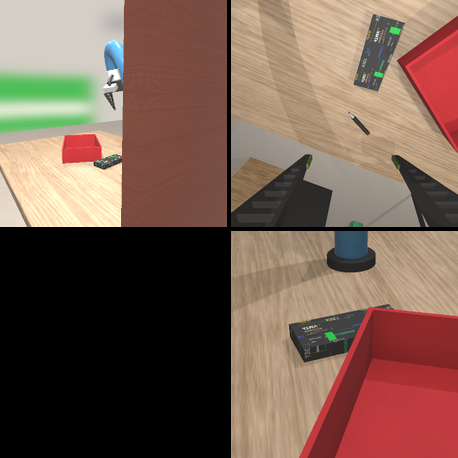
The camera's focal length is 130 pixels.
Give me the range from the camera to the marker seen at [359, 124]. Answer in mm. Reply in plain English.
It's roughly 399 mm from the lens.
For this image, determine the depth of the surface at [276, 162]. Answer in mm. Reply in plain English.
That's 1767 mm.
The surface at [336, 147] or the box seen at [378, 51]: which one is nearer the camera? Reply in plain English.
The box seen at [378, 51] is nearer the lens.
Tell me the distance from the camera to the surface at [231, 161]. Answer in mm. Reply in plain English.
I'd estimate 1901 mm.
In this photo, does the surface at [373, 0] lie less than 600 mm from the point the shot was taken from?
Yes.
